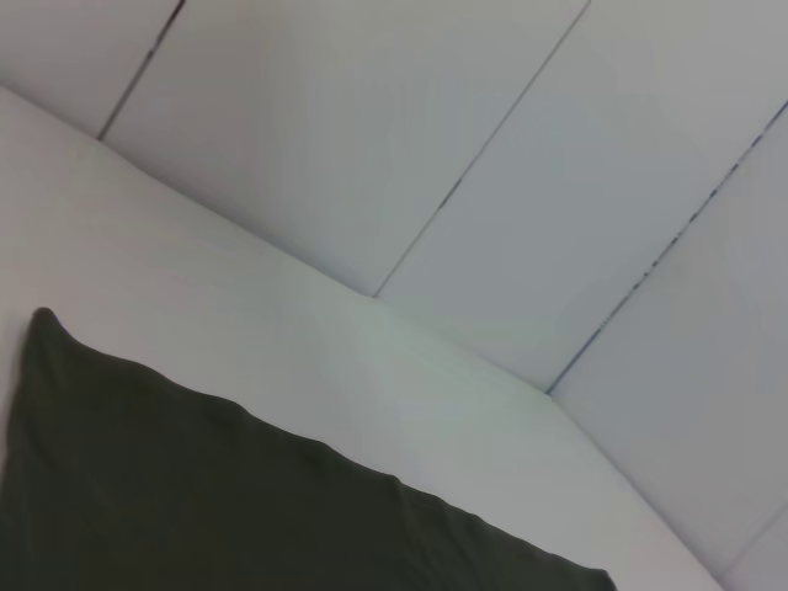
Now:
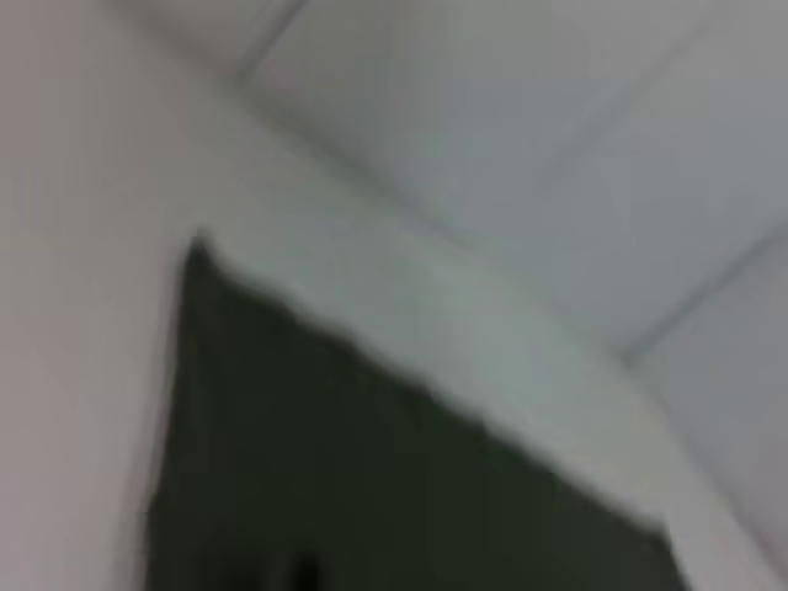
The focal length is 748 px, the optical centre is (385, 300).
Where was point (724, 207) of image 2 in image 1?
[622, 181]
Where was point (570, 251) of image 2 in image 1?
[478, 241]
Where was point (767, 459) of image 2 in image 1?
[694, 424]
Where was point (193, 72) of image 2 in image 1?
[56, 94]
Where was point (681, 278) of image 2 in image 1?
[590, 256]
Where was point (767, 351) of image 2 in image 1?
[681, 317]
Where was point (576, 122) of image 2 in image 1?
[466, 110]
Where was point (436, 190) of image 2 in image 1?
[334, 193]
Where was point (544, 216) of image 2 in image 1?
[448, 208]
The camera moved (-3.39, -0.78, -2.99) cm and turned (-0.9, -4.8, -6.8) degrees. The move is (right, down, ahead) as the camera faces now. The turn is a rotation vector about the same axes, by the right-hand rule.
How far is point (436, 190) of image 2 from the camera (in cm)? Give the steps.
Same point in image 1: (334, 193)
Lens distortion: small
Corrected for the turn = (334, 193) rotated by (0.9, 4.8, 6.8) degrees = (410, 180)
Parallax in x = 410 − 436 = -26 px
Pixels from centre = 410 − 385 = 25 px
Depth = (focal length × move right − pixels from centre × move ahead) / parallax = (748 × (-3.39) − 25 × (-2.99)) / (-26) = (-2535.72 − (-74.75)) / (-26) = -2460.97 / (-26) = 94.7 cm
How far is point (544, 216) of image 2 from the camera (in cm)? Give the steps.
Same point in image 1: (448, 208)
Lens distortion: small
Corrected for the turn = (448, 208) rotated by (0.9, 4.8, 6.8) degrees = (523, 207)
Parallax in x = 523 − 544 = -21 px
Pixels from centre = 523 − 385 = 138 px
Depth = (focal length × move right − pixels from centre × move ahead) / parallax = (748 × (-3.39) − 138 × (-2.99)) / (-21) = (-2535.72 − (-412.62)) / (-21) = -2123.1 / (-21) = 101.1 cm
